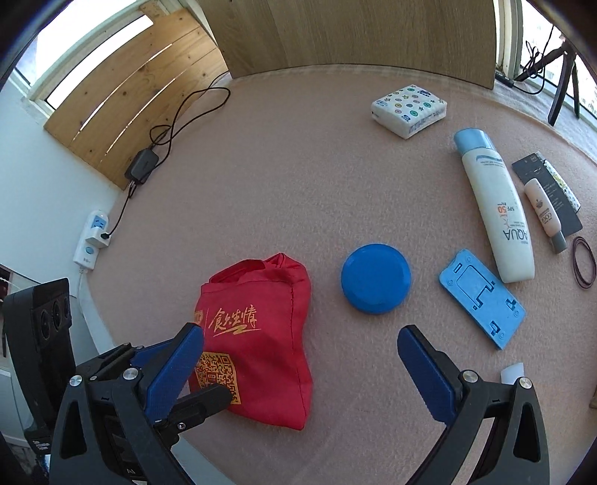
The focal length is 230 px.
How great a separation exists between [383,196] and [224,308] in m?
0.155

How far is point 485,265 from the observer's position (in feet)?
0.442

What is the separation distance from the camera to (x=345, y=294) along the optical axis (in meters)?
0.155

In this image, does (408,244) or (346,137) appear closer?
(408,244)

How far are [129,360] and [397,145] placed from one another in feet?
1.034

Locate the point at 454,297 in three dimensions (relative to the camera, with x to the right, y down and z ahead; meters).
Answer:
(0.109, 0.027, 0.134)

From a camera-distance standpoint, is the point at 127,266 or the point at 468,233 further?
the point at 127,266

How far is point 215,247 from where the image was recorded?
225 millimetres

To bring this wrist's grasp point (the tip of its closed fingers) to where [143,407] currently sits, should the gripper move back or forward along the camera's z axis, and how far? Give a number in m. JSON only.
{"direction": "back", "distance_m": 0.079}

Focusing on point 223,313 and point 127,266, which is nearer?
point 223,313

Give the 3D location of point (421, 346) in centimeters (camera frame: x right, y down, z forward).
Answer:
(5.1, 3.7, 8.2)

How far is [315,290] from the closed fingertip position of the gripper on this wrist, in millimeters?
49

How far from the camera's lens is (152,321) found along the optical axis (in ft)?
0.735

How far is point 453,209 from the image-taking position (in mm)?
158

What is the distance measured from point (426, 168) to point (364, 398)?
7.86 inches

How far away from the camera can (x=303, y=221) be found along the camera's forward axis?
0.658ft

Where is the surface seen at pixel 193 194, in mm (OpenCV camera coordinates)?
(-140, -86, 273)

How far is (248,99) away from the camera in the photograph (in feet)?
1.095

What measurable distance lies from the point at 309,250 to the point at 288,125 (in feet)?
0.598

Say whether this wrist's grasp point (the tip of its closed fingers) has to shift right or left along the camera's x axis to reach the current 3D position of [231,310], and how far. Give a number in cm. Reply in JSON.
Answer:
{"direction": "left", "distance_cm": 4.5}

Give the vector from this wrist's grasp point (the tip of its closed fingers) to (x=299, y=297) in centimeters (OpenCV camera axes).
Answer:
(-0.1, -1.2, 1.7)

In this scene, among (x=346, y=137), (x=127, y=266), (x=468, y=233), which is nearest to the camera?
(x=468, y=233)

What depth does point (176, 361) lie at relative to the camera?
7.7cm

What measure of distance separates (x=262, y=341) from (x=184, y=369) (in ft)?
0.175

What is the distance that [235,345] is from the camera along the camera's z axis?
0.130m

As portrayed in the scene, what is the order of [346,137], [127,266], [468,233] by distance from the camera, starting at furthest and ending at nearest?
[127,266] → [346,137] → [468,233]

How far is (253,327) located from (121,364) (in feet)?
0.403
